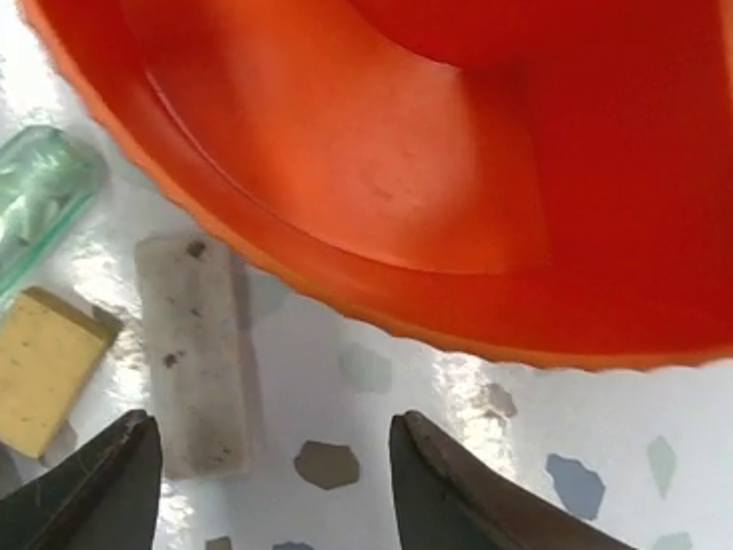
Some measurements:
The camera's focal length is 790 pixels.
Suppose I rotate this shot 90° counterclockwise to make it portrait. Will the yellow eraser at (37, 364) sit lower or higher in the frame than the dirty white eraser at (185, 271)?
A. lower
B. higher
=> A.
If only the left half of the picture were blacked out, would the yellow eraser at (37, 364) be mostly blacked out too?
A. yes
B. no
=> A.
If pixel rows were numbered from the bottom of the photo upward, which of the yellow eraser at (37, 364) or the dirty white eraser at (185, 271) would sit on a lower-numbered row?
A. the yellow eraser
B. the dirty white eraser
=> A.
